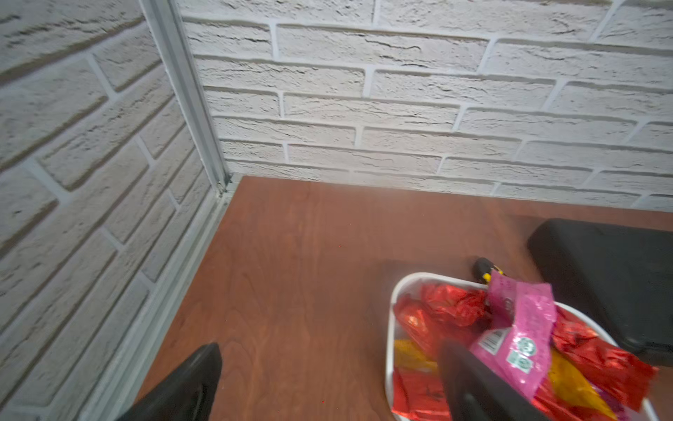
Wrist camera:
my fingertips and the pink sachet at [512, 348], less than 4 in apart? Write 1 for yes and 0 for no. 0
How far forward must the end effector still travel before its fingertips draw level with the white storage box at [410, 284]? About 17 cm along the axis.
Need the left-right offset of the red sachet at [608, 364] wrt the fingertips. Should be 26 cm to the right.
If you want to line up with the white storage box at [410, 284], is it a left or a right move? Right, no doubt.
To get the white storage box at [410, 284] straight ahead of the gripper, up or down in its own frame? Move the gripper down.
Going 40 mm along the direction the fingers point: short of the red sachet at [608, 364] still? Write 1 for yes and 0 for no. 1
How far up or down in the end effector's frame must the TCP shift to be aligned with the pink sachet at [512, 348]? The gripper should go 11 cm down.
